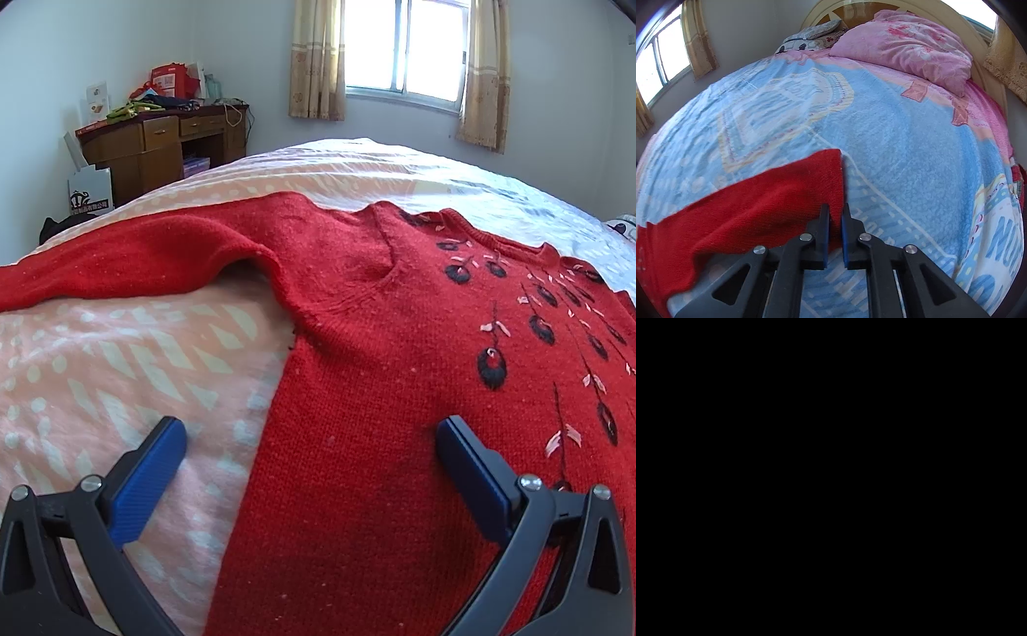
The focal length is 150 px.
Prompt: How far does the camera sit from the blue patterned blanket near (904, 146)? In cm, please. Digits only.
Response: 17.5

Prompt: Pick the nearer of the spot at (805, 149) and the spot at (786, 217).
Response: spot at (786, 217)

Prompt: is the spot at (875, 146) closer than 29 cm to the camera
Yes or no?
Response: Yes.

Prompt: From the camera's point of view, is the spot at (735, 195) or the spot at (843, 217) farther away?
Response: spot at (735, 195)

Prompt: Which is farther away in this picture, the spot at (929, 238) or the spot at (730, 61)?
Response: spot at (730, 61)

